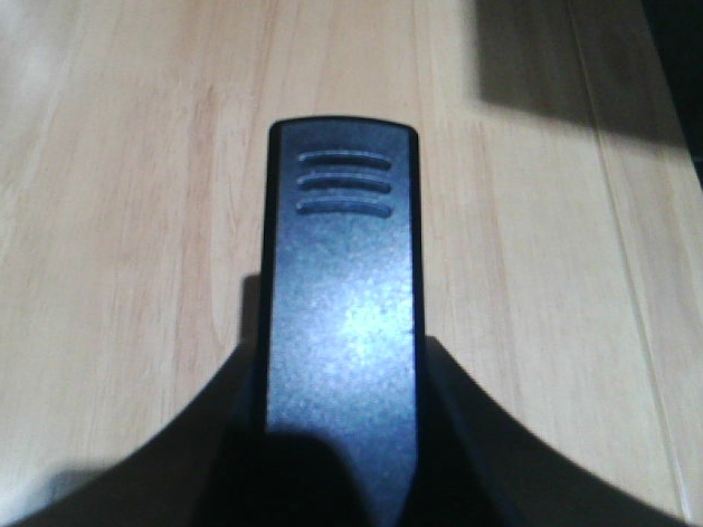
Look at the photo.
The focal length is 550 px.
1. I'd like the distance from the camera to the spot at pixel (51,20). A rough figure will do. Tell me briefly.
It's about 231 millimetres away.
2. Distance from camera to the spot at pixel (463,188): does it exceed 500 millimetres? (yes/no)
no
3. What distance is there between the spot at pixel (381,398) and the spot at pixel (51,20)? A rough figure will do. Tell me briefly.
About 230 millimetres apart.
